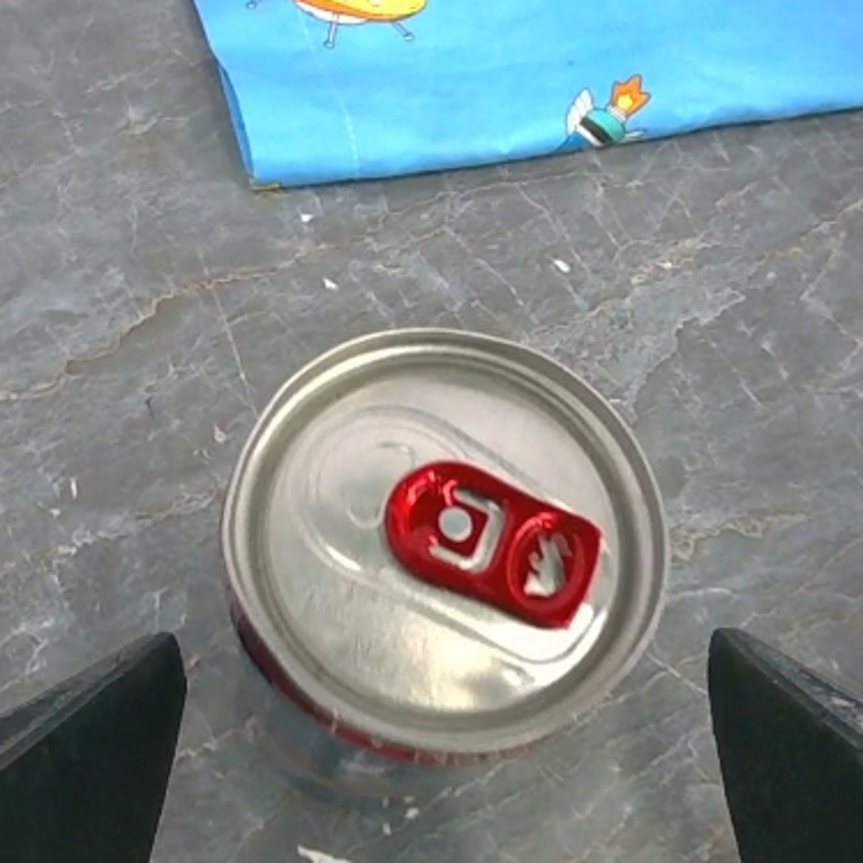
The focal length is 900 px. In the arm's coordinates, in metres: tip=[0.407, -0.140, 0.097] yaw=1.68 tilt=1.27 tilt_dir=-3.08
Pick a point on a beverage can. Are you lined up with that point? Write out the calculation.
Beverage can: pixel (444, 538)
Where the gripper would land if lowered straight down: (442, 652)
Offset right in the image: about -0.007 m
Offset up in the image: about 0.000 m
Image right, in the arm's axes = (cos(yaw), sin(yaw)) = (cos(1.68), sin(1.68)) = (-0.109, 0.994)
Image up, in the arm's axes = (-sin(yaw), cos(yaw)) = (-0.994, -0.109)
Move = offset right * image right + offset up * image up = -0.007 * (-0.109, 0.994) + 0.000 * (-0.994, -0.109) = (0.001, -0.007) m
Goal = tip + move = (0.407, -0.140) + (0.001, -0.007) = (0.408, -0.147) m
Length of the move = sqrt(0.001^2 + (-0.007)^2) = 0.007 m
Lined up (within 0.02 m)? 0.007 < 0.02, so yes
